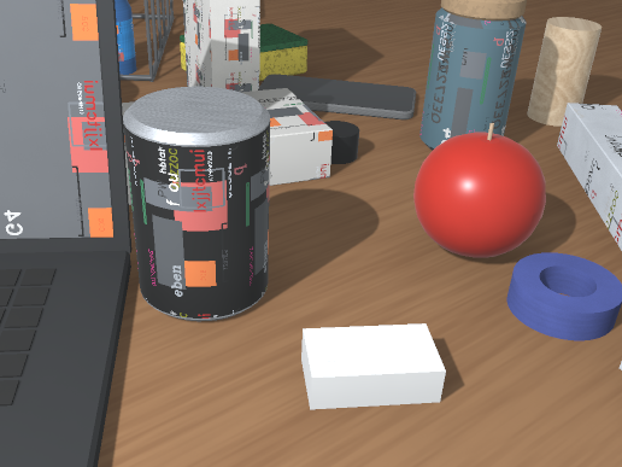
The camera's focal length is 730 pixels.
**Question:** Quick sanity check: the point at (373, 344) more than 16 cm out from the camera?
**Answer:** Yes

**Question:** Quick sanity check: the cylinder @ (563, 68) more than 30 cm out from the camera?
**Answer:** Yes

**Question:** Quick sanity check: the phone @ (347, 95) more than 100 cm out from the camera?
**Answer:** No

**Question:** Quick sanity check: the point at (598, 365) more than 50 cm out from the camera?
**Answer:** No

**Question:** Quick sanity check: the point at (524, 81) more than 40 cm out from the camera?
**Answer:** Yes

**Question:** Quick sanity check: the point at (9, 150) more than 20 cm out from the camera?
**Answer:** Yes

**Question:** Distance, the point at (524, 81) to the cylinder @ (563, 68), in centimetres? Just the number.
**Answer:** 13.7

